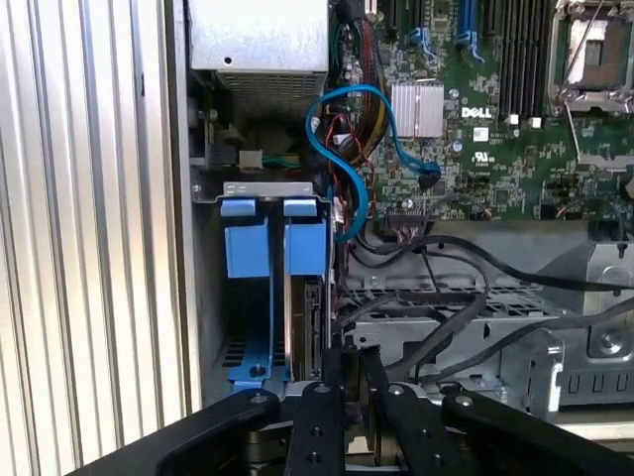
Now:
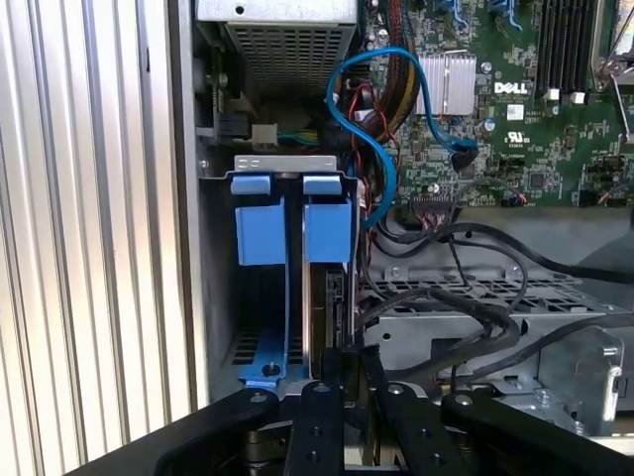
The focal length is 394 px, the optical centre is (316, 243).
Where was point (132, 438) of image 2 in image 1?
[126, 440]
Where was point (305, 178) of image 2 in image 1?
[285, 202]
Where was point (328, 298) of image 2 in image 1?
[307, 306]
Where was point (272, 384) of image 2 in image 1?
[259, 384]
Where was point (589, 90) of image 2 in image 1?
[546, 115]
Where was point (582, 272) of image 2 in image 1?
[541, 279]
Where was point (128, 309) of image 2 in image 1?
[123, 318]
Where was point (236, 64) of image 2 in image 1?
[225, 100]
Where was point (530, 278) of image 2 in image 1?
[497, 285]
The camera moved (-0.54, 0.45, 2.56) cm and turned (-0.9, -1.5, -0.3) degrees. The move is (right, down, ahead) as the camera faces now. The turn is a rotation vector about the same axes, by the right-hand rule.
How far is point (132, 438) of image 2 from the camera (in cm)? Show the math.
Same point in image 1: (126, 440)
Lens distortion: small
With the camera's turn undone = (126, 440) rotated by (0.9, 1.5, 0.3) degrees = (139, 429)
Parallax in y = 429 - 438 = -9 px, too small to triangulate
Depth by eye ≈ 34.9 cm
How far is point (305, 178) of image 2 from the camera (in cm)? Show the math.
Same point in image 1: (285, 202)
Lens distortion: small
With the camera's turn undone = (285, 202) rotated by (0.9, 1.5, 0.3) degrees = (296, 196)
Parallax in y = 196 - 178 = 18 px
Pixels from centre = 196 - 243 = -47 px
Depth = (focal length × move down - pixels from centre × move ahead) / parallax = (394 × 0.45 - (-47) × 2.56) / 18 = (177.3 - (-120.32)) / 18 = 297.62 / 18 = 16.5 cm
